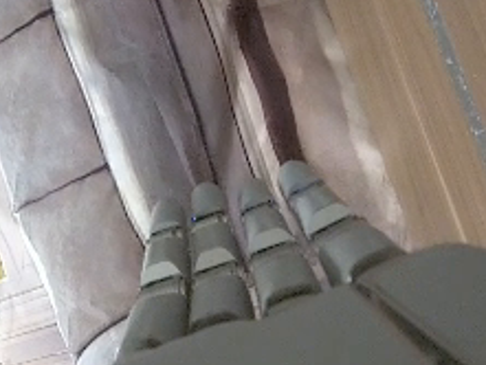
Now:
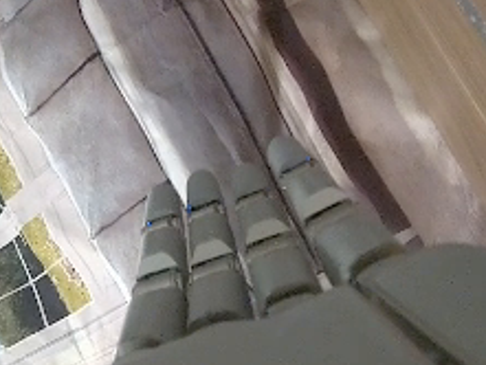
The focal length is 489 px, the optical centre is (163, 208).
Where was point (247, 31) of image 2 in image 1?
[213, 24]
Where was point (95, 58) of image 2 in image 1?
[47, 16]
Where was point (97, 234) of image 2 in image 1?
[21, 207]
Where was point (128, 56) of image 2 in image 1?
[84, 21]
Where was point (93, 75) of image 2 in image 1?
[42, 34]
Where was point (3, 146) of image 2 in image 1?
out of view
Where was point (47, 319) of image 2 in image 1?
out of view
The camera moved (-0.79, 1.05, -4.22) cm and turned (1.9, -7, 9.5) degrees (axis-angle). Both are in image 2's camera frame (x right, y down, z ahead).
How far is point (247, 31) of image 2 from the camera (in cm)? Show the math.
Same point in image 1: (213, 24)
Lens distortion: small, but non-square pixels can throw off triangulation
Depth ≈ 62.3 cm
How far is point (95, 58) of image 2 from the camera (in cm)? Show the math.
Same point in image 1: (47, 16)
Lens distortion: small, but non-square pixels can throw off triangulation
Depth ≈ 66.0 cm
